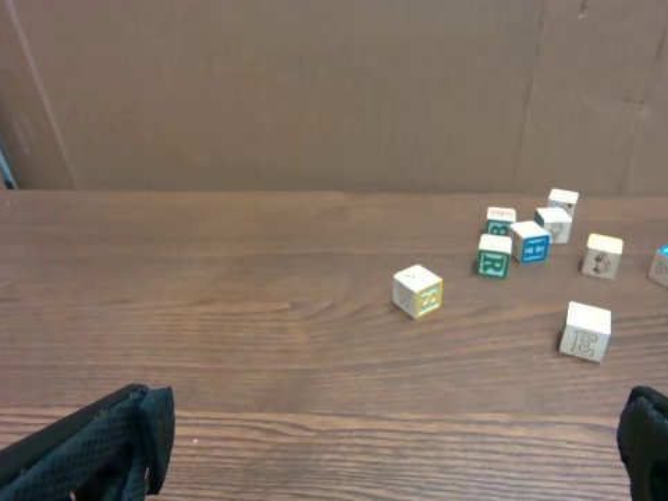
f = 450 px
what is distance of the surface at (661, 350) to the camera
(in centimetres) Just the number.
32.7
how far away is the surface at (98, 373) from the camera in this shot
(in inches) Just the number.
13.8
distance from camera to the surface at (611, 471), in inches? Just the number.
9.8
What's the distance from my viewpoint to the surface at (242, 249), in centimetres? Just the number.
50.2
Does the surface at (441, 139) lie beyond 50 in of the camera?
Nope.
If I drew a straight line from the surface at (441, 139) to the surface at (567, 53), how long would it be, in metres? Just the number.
0.179
